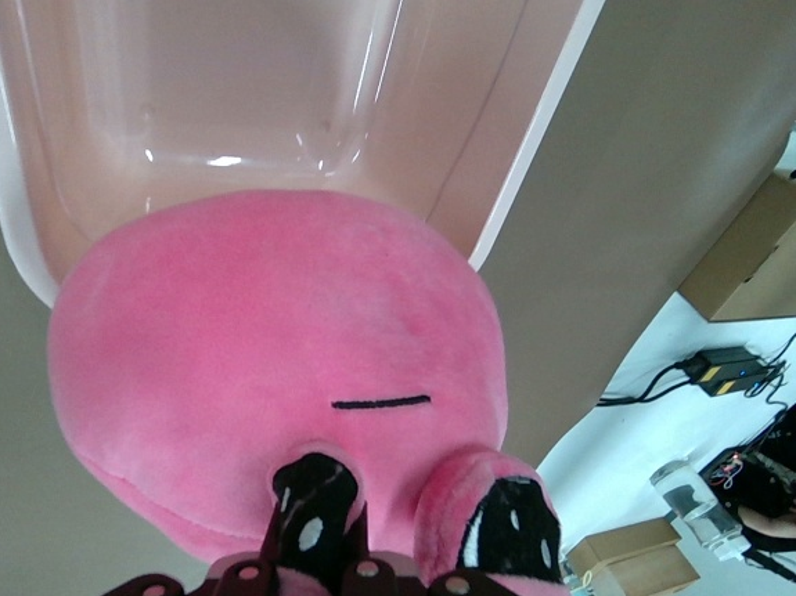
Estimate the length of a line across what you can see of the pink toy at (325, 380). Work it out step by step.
Real span ≈ 15.0 cm
Opposite edges: (50, 358), (506, 396)
Apparent span = √((506 − 50)² + (396 − 358)²) = 458 px
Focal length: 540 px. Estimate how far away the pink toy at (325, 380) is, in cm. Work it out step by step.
Depth = focal length × real span / apparent span = 540 × 15.0 / 458 = 17.7 cm
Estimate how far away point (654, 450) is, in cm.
101.5
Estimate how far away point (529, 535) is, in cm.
14.1
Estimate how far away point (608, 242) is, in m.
0.550
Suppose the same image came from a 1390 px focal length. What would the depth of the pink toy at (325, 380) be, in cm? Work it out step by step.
Depth = focal length × real span / apparent span = 1390 × 15.0 / 458 = 45.5 cm
